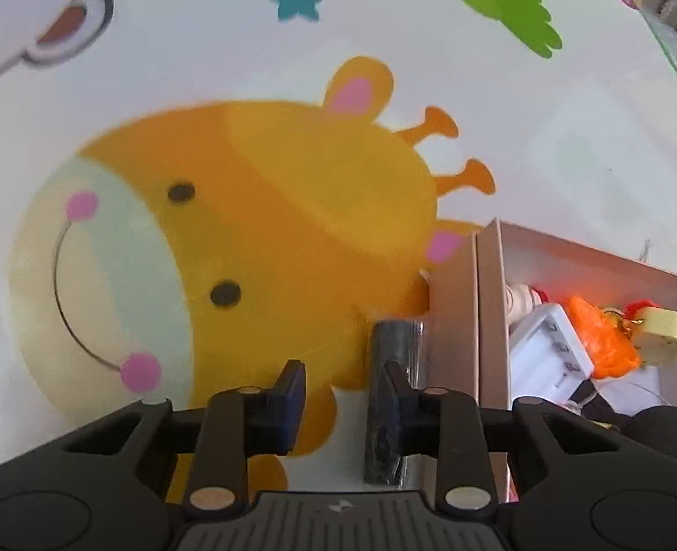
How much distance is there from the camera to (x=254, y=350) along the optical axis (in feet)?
0.623

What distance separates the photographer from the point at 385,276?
0.224m

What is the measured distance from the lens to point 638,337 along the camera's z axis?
214 mm

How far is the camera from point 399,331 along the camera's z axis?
0.625 feet

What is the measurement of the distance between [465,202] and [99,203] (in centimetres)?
21.3

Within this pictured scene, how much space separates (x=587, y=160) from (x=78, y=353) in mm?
382

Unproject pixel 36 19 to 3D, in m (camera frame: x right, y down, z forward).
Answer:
(-0.205, -0.172, 0.201)

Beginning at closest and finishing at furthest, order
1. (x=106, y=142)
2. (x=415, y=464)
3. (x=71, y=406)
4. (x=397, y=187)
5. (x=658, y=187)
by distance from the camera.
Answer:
(x=71, y=406)
(x=415, y=464)
(x=106, y=142)
(x=397, y=187)
(x=658, y=187)

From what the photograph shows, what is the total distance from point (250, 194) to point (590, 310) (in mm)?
201

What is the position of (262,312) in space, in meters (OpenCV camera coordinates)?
(-0.035, 0.017, 0.198)

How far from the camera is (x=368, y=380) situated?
197mm

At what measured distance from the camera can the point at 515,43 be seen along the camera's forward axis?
33.8 centimetres

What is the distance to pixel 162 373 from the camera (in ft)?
0.571

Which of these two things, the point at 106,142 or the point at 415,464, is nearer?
the point at 415,464

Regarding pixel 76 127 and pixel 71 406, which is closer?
pixel 71 406

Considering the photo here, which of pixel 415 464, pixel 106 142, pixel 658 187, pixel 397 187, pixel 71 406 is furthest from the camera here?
pixel 658 187

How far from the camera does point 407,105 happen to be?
0.281 m

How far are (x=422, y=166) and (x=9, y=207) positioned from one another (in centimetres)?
24.5

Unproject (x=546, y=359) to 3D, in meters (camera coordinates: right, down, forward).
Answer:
(0.106, 0.043, 0.200)

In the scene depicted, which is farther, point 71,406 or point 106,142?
point 106,142

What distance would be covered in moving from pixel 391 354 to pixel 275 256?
0.243 feet

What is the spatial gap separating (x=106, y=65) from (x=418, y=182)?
21.0 cm

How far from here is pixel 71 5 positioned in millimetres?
211
